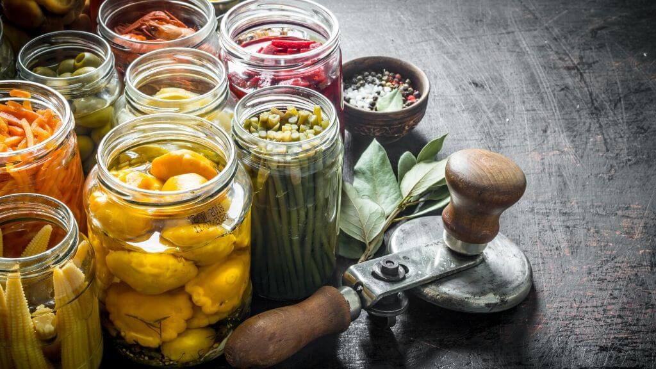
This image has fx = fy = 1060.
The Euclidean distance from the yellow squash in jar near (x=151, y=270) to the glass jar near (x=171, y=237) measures 2.1 cm.
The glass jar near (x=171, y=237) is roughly 8.9 cm across.
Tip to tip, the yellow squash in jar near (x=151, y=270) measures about 4.9 cm.
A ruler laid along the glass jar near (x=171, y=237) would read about 14.3 cm.
